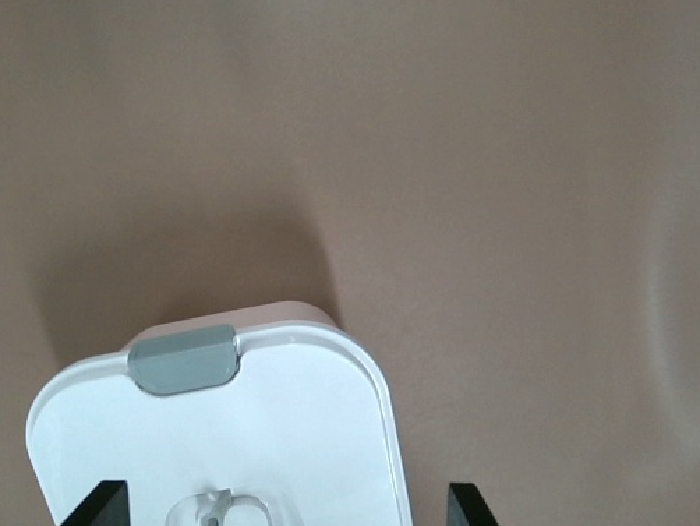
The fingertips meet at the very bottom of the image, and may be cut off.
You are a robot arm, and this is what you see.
### How far across, left or right, is the box lid from the jaws? No need to be exact.
left: 1 inch

### depth of the box lid
No need to be exact.
around 14 inches

